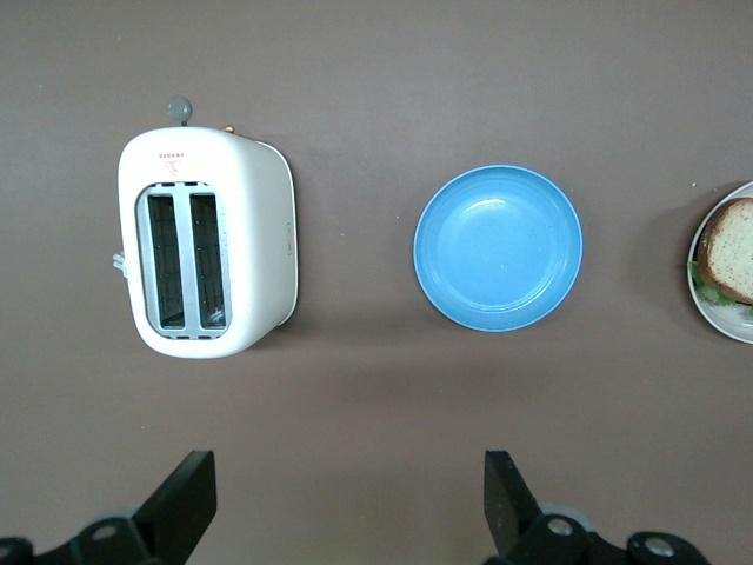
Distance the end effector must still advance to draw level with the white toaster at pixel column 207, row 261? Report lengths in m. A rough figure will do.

About 0.29 m

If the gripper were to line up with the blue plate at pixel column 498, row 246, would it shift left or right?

Right

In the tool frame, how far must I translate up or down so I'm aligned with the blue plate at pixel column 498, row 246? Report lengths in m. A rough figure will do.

Up by 0.08 m

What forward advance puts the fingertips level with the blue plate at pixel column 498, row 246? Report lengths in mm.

About 403 mm

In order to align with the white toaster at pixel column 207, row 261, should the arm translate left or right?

Left

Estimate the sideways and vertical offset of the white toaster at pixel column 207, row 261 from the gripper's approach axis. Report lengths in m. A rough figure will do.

Left by 0.16 m; up by 0.06 m

